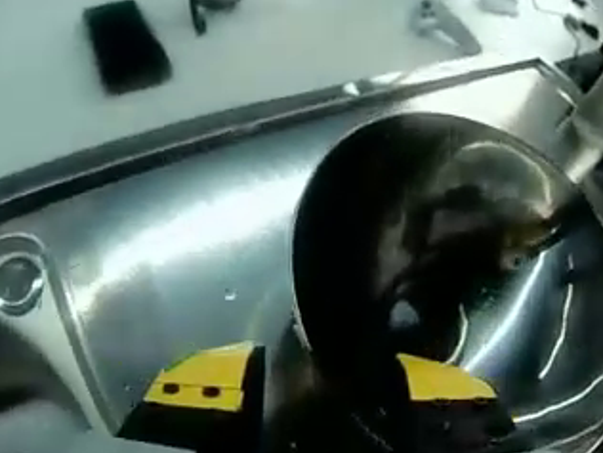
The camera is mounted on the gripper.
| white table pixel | 31,60 |
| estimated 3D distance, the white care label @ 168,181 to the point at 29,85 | Not in this picture |
